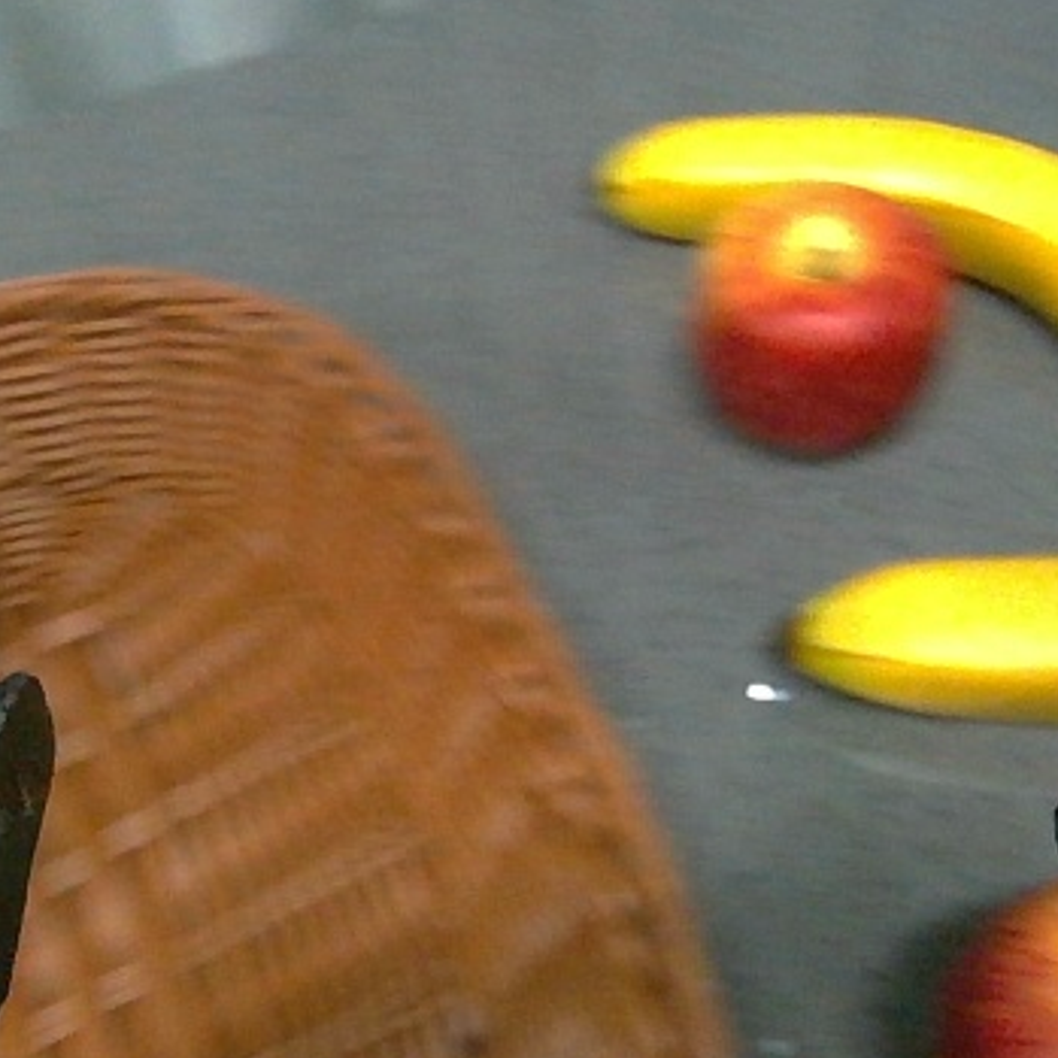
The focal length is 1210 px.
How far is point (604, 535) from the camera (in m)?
0.338
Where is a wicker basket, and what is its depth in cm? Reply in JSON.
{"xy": [359, 898], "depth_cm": 26.8}
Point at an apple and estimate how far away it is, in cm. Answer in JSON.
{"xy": [826, 277], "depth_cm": 30.9}
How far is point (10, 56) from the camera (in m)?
0.520
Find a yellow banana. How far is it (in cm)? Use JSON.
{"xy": [1032, 225], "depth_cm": 35.3}
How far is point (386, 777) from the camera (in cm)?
28.3
